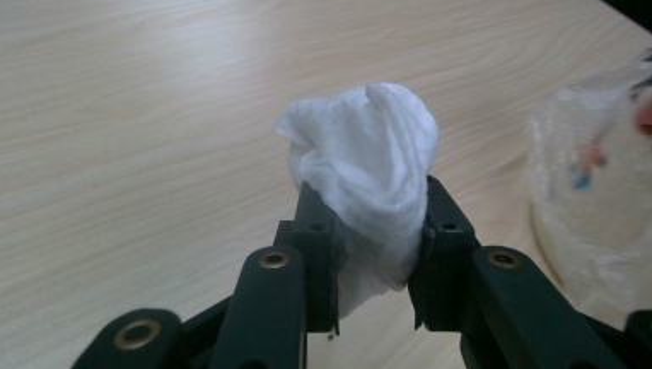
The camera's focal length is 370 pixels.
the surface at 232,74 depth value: 25 centimetres.
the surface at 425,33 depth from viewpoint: 34 centimetres.
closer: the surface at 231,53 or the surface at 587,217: The surface at 587,217.
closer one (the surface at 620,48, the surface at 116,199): The surface at 116,199.
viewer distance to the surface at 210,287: 17 centimetres.
